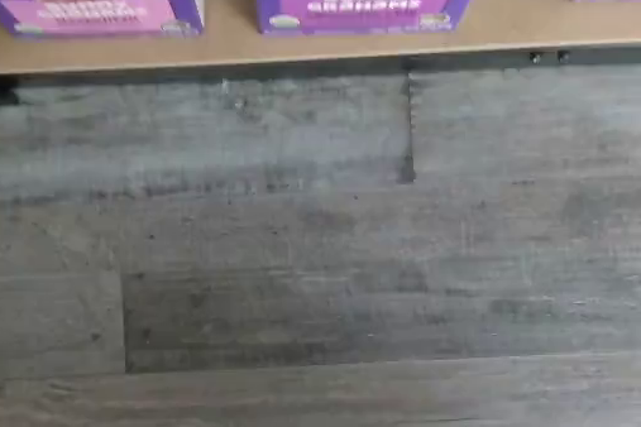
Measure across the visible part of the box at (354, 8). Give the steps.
Real size ≈ 13.7 cm
Edge pixels: (258, 8), (465, 8)
Apparent size = 465 - 258 = 207 px
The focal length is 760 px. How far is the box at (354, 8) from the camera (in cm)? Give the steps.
Depth = focal length × real size / apparent size = 760 × 13.7 / 207 = 50.3 cm
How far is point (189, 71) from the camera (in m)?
0.61
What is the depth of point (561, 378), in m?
0.60
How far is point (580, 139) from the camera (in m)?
0.61
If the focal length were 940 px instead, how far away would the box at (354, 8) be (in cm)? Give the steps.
Depth = focal length × real size / apparent size = 940 × 13.7 / 207 = 62.2 cm
